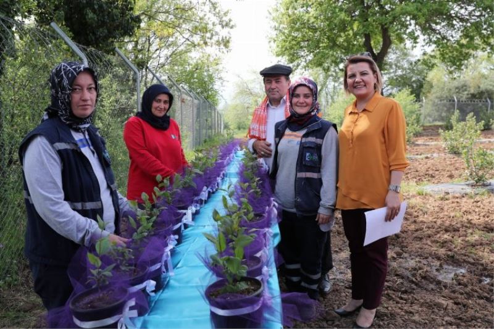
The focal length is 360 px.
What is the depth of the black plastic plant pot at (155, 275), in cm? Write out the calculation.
Endpoints: (163, 254), (162, 287)
Actual span ≈ 15.4 cm
Span in pixels = sqrt((163 - 162)^2 + (287 - 254)^2) = 33 px
Distance from the camera = focal length * actual span / span in pixels = 360 * 15.4 / 33 = 168.0 cm
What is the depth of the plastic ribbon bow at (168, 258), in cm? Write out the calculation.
Endpoints: (172, 235), (168, 275)
Actual span ≈ 20.5 cm
Span in pixels = sqrt((172 - 168)^2 + (275 - 235)^2) = 40 px
Distance from the camera = focal length * actual span / span in pixels = 360 * 20.5 / 40 = 184.5 cm
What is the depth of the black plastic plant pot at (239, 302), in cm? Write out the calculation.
Endpoints: (205, 297), (263, 297)
Actual span ≈ 20.1 cm
Span in pixels = 263 - 205 = 58 px
Distance from the camera = focal length * actual span / span in pixels = 360 * 20.1 / 58 = 124.8 cm
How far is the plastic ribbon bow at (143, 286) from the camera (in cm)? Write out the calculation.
Endpoints: (128, 288), (154, 292)
Actual span ≈ 11.0 cm
Span in pixels = sqrt((154 - 128)^2 + (292 - 288)^2) = 26 px
Distance from the camera = focal length * actual span / span in pixels = 360 * 11.0 / 26 = 152.3 cm
